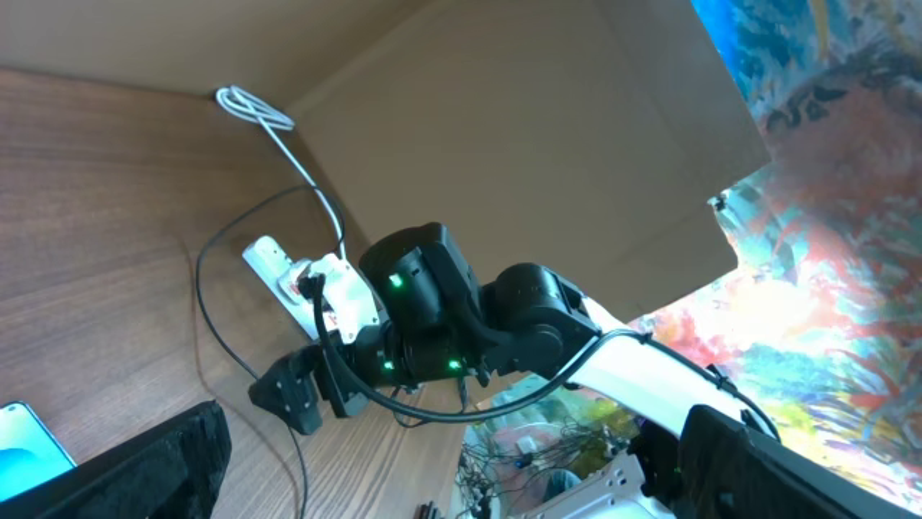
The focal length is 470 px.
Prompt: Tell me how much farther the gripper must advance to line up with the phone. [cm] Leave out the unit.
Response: 16.4

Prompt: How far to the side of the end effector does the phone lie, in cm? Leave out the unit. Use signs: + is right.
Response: -30.5

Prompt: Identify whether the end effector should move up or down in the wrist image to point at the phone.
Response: down

